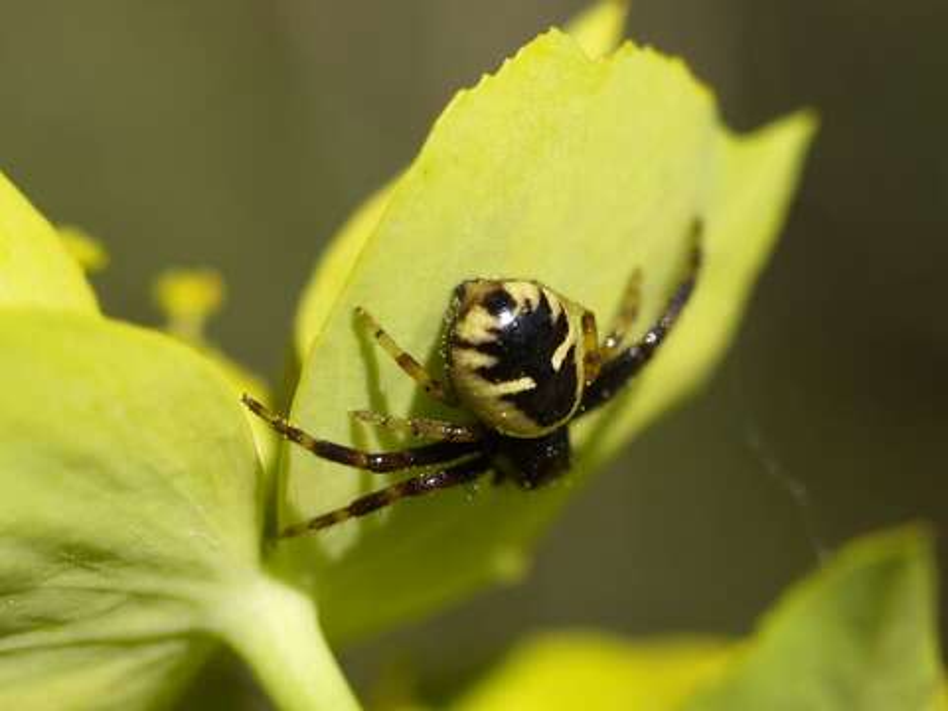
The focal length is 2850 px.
[request] What's the depth to the spider?
A) 12 cm B) 4 cm C) 6 cm D) 8 cm
[reply] D) 8 cm
[request] How much distance separates the camera from the yellow-green leaf @ column 548, row 222?
A) 8 cm B) 16 cm
[reply] A) 8 cm
[request] How far are the yellow-green leaf @ column 548, row 222 and the spot at column 706, row 151 from each other? Roughly is fine.
[reply] 1 cm
